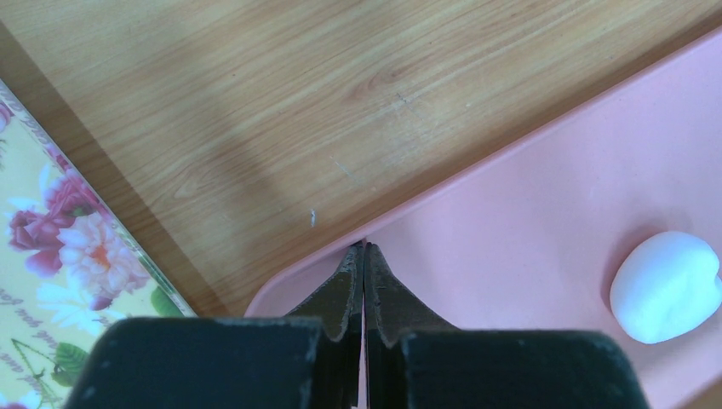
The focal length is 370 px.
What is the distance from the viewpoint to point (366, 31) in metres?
0.134

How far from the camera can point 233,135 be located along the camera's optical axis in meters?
0.134

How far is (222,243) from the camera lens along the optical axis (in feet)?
0.472

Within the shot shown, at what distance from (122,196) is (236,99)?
2.14 inches

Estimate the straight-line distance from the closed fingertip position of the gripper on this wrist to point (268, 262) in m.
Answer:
0.039

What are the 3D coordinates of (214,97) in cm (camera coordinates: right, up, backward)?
(-5.4, 3.9, -13.0)

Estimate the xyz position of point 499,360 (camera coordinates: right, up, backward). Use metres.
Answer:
(0.012, -0.014, -0.033)

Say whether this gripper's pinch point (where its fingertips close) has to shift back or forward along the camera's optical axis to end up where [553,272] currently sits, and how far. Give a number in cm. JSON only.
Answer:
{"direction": "forward", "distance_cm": 2.9}

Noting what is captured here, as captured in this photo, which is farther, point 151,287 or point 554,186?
point 554,186

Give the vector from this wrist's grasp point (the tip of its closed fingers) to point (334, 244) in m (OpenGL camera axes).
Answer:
(-0.012, 0.002, -0.001)

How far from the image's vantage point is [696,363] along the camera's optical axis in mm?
219

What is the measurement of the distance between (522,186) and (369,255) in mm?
80

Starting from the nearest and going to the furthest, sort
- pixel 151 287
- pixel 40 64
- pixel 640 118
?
pixel 40 64 < pixel 151 287 < pixel 640 118

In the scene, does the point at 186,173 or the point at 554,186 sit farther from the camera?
the point at 554,186

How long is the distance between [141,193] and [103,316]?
0.052m

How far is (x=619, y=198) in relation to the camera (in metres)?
0.175

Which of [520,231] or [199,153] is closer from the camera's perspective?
[199,153]

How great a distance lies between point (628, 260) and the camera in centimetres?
17.8

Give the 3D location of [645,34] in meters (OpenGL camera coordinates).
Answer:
(0.120, 0.075, -0.157)

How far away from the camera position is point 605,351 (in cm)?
3.3

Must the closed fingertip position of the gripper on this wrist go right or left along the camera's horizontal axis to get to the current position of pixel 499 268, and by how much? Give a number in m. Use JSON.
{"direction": "right", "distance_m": 0.063}

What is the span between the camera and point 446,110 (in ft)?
0.486

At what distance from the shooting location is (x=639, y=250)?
175 mm

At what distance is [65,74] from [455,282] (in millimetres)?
167

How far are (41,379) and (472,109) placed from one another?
7.96 inches

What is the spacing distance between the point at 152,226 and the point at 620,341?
9.43 inches

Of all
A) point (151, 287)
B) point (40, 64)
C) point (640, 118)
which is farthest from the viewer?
point (640, 118)
